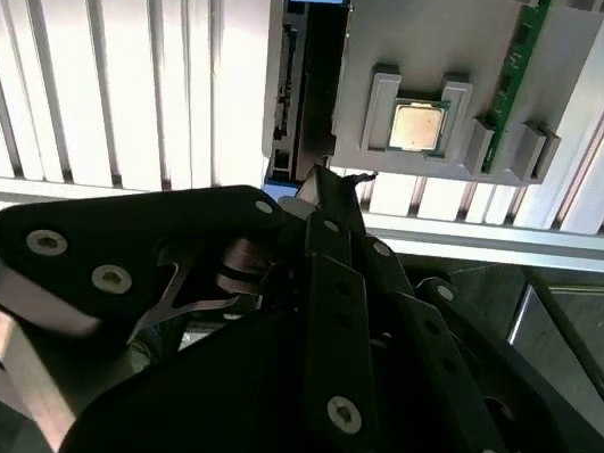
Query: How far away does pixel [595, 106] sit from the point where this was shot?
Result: Approximately 31.2 centimeters.
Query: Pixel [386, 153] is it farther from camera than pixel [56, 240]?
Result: yes
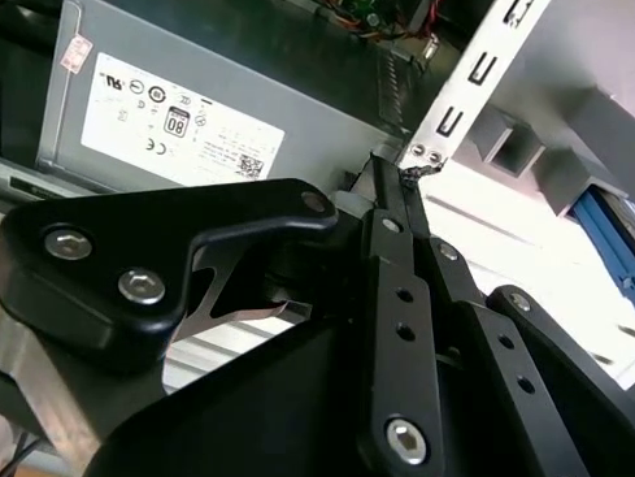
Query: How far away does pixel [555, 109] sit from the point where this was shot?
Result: Approximately 34.4 centimeters.
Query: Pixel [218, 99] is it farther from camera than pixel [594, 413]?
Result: yes
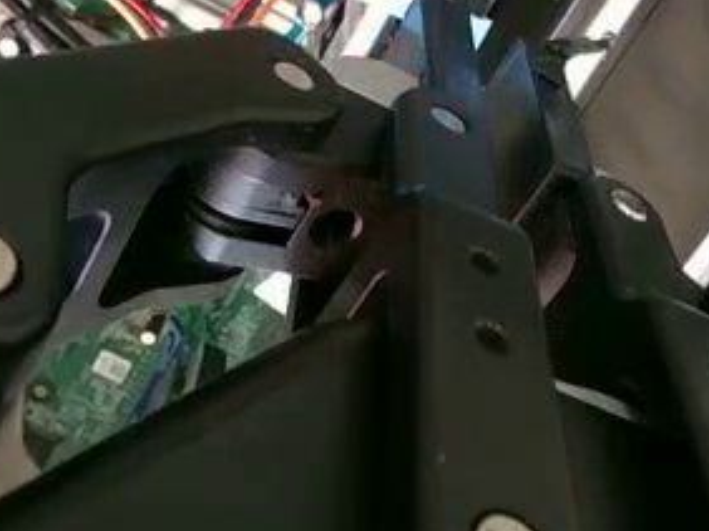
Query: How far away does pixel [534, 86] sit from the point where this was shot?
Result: Approximately 13.7 centimeters.
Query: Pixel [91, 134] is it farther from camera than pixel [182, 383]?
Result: no
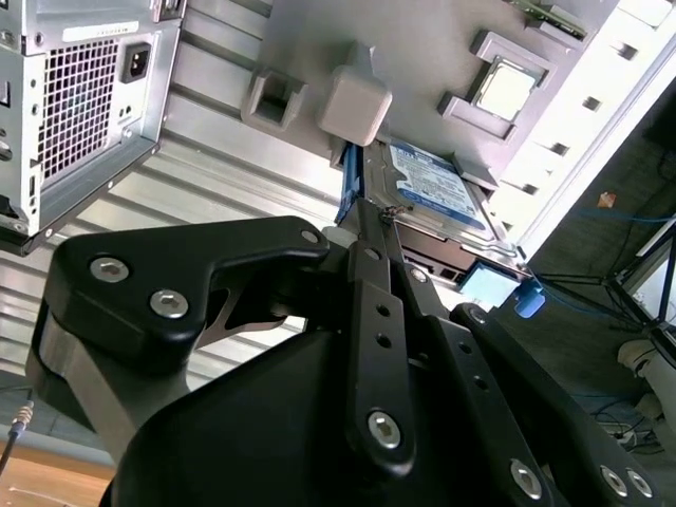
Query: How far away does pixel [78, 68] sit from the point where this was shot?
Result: Approximately 22.3 centimeters.
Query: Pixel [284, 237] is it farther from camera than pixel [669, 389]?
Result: no
